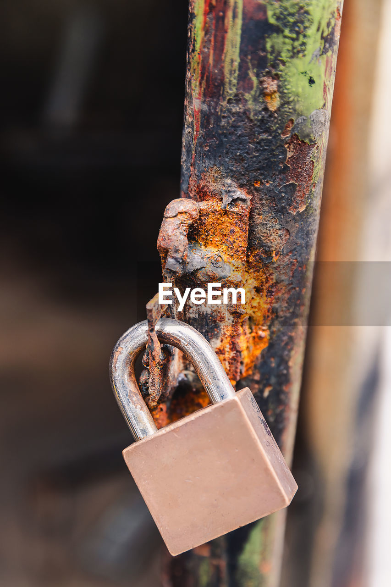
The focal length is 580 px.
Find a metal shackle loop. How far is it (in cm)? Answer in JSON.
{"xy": [174, 339], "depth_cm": 18.6}
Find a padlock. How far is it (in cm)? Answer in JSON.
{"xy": [198, 448], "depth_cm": 17.6}
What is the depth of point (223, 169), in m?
0.195
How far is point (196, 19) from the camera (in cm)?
18.6
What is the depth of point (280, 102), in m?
0.186
